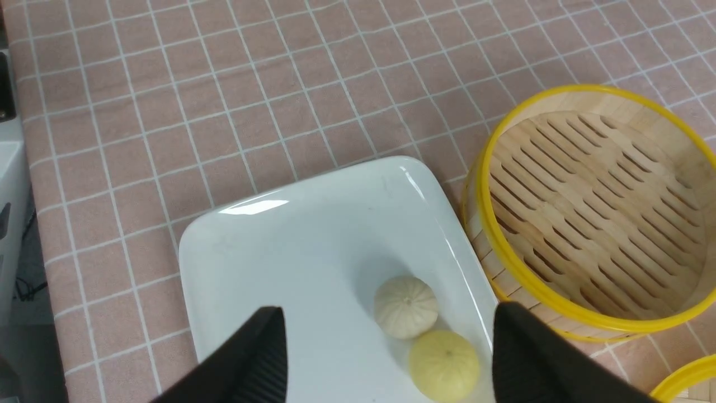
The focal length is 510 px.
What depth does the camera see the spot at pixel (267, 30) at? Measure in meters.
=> 0.549 m
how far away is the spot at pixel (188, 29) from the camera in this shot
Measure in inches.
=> 21.3 in
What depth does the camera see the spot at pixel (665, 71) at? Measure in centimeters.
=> 57.2 cm
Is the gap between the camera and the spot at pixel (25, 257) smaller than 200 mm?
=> No
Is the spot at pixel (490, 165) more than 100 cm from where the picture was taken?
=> No
